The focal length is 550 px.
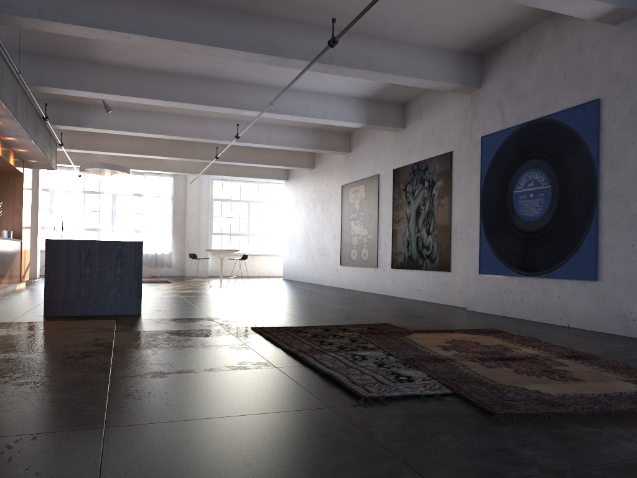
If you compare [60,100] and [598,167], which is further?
[60,100]

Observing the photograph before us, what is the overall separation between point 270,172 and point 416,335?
14.5 m

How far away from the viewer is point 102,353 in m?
4.37

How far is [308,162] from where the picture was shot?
16645 millimetres

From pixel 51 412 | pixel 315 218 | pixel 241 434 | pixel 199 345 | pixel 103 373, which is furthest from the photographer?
pixel 315 218

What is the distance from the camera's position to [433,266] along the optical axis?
10.2 metres

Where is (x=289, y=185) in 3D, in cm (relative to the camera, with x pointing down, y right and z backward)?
(-227, -183, -1917)

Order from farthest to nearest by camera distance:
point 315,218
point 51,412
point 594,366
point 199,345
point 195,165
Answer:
point 195,165 → point 315,218 → point 199,345 → point 594,366 → point 51,412

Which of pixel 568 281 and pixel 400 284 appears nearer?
pixel 568 281

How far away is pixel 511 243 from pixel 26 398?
250 inches

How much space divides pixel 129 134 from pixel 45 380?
9965mm

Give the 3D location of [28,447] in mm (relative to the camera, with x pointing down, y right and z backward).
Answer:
(801, -1279, -2252)

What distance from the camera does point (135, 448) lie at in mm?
2260

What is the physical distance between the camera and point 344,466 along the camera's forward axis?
2.11m

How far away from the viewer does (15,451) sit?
7.22 ft

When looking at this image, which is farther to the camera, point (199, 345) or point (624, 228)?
point (624, 228)

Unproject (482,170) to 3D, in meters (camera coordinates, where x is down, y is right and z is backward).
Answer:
(-1.24, 2.15, -8.45)

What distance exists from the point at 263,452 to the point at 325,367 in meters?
1.62

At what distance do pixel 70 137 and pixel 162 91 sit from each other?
6102 mm

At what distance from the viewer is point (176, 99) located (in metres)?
9.66

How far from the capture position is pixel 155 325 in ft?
20.1

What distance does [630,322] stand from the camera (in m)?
5.94

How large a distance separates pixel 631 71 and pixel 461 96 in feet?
12.0
